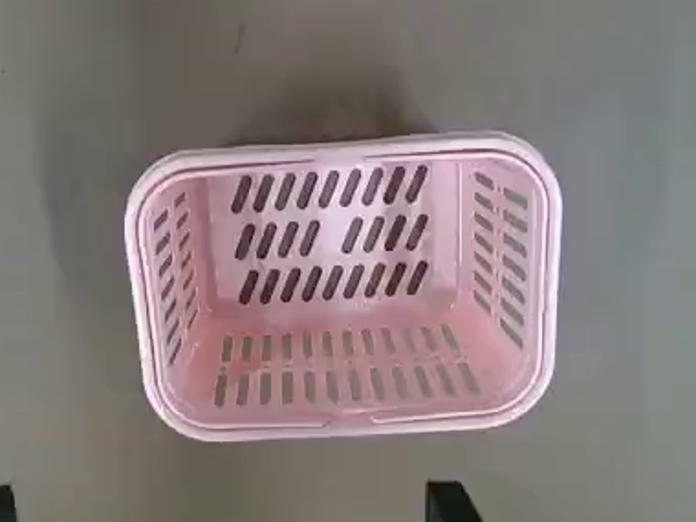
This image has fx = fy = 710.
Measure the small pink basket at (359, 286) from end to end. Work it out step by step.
Real size ≈ 27.3 cm
Endpoints: (135, 299), (557, 277)
Size in the image = √((557 − 135)² + (299 − 277)²) = 423 px
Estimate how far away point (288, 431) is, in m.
0.483
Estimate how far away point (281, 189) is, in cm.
59.3
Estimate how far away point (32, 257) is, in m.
0.617
